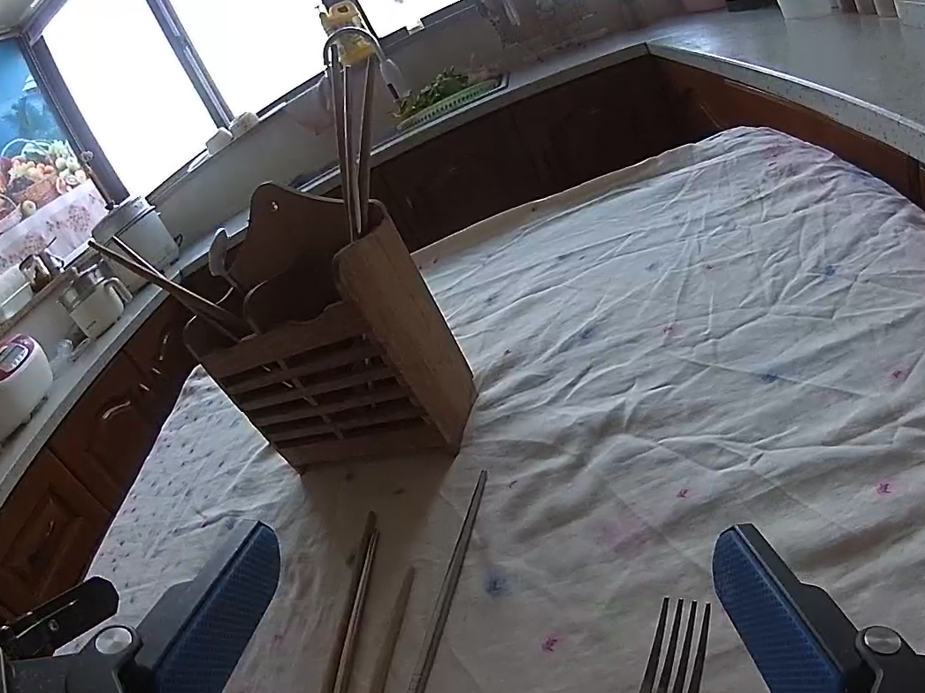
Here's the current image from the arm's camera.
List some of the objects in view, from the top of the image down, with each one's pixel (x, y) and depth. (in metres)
1. white rice cooker: [135, 222]; 1.587 m
2. chopstick: [233, 325]; 0.337 m
3. wooden utensil holder: [380, 370]; 0.297 m

